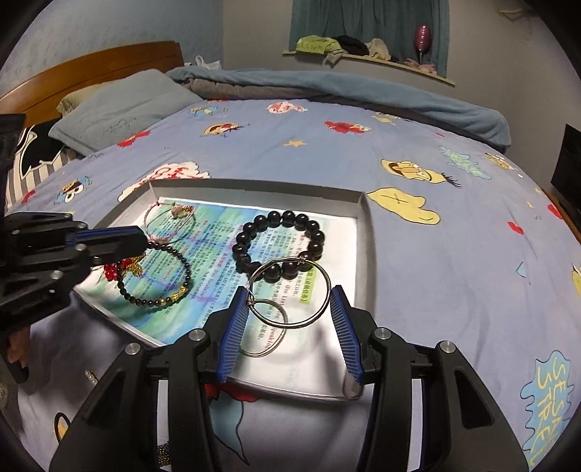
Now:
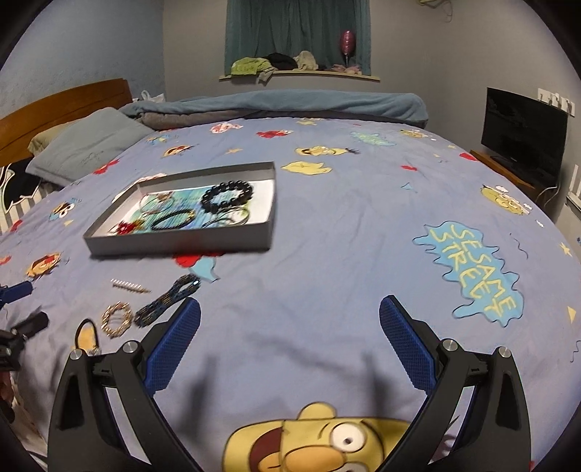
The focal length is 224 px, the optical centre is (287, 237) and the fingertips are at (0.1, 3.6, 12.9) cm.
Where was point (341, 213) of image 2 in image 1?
[463, 320]
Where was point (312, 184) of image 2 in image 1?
[419, 247]
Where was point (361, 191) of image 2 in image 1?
[479, 276]
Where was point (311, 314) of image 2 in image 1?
out of view
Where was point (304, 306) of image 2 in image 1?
out of view
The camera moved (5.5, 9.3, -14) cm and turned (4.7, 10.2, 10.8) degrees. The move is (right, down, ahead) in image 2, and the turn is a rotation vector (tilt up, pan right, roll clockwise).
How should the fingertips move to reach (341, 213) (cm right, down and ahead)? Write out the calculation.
In image 1: (463, 320)
Lens distortion: too large to triangulate
Depth by eye ≈ 28.9 cm
Right of the camera ≈ 7.2 cm
Down from the camera ≈ -3.2 cm
Offset = (right, down, depth) − fingertips = (7.2, -3.2, 28.9) − (0.1, 3.6, 12.9) = (7.1, -6.8, 16.0) cm
Would the fingertips close on that exact spot? no
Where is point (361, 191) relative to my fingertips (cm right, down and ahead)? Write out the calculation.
In image 1: (479, 276)
Lens distortion: noticeable, but triangulation still works here
Corrected for the turn = (479, 276) rotated by (-4.7, -10.2, -10.8) degrees = (425, 260)
Parallax in y = 260 − 191 = 69 px
Pixels from centre = 260 − 237 = 23 px
Depth = (focal length × move down − pixels from centre × move ahead) / parallax = (224 × 9.3 − 23 × (-14)) / 69 = (2083.2 − (-322)) / 69 = 2405.2 / 69 = 34.9 cm
Right of the camera ≈ 12.2 cm
Down from the camera ≈ -7.6 cm
Offset = (right, down, depth) − fingertips = (12.2, -7.6, 34.9) − (0.1, 3.6, 12.9) = (12.1, -11.2, 22.0) cm
Would the fingertips close on that exact spot? no
